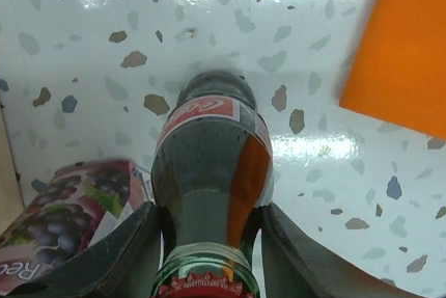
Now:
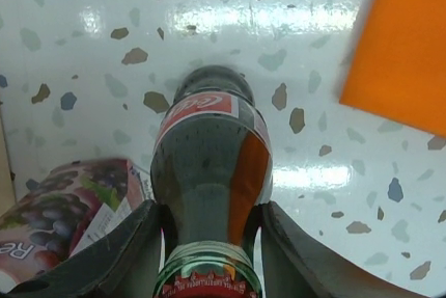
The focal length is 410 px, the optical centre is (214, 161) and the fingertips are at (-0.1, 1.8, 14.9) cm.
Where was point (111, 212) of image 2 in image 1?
[114, 219]
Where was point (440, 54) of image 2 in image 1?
[441, 58]
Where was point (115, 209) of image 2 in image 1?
[118, 215]
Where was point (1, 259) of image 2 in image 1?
[9, 280]
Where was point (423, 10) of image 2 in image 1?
[426, 13]
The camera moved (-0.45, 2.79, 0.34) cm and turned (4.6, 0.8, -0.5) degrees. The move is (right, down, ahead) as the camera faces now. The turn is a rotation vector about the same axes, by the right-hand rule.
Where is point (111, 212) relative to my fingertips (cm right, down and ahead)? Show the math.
In image 1: (114, 219)
Lens distortion: small
Corrected for the turn = (114, 219) rotated by (-4.6, -0.8, 0.5) degrees = (106, 252)
Parallax in y = 252 - 212 = 40 px
Pixels from centre = 252 - 161 = 91 px
Depth = (focal length × move down - pixels from centre × move ahead) / parallax = (410 × 2.79 - 91 × 0.34) / 40 = (1143.9 - 30.94) / 40 = 1112.96 / 40 = 27.8 cm
Right of the camera = (x - centre x) × depth / focal length = (111 - 214) × 27.8 / 410 = -7.0 cm
Down from the camera = (y - centre y) × depth / focal length = (212 - 161) × 27.8 / 410 = 3.5 cm
Offset = (right, down, depth) - fingertips = (-7.0, 3.5, 27.8) - (-0.1, 1.8, 14.9) = (-6.9, 1.7, 12.9) cm
Would the fingertips close on that exact spot? no
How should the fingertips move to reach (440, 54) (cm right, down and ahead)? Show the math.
In image 1: (441, 58)
Lens distortion: small
Corrected for the turn = (441, 58) rotated by (-4.6, -0.8, 0.5) degrees = (431, 95)
Parallax in y = 95 - 54 = 41 px
Pixels from centre = 95 - 161 = -66 px
Depth = (focal length × move down - pixels from centre × move ahead) / parallax = (410 × 2.79 - (-66) × 0.34) / 41 = (1143.9 - (-22.44)) / 41 = 1166.34 / 41 = 28.4 cm
Right of the camera ≈ 15.9 cm
Down from the camera ≈ -7.5 cm
Offset = (right, down, depth) - fingertips = (15.9, -7.5, 28.4) - (-0.1, 1.8, 14.9) = (16.0, -9.3, 13.5) cm
Would the fingertips close on that exact spot? no
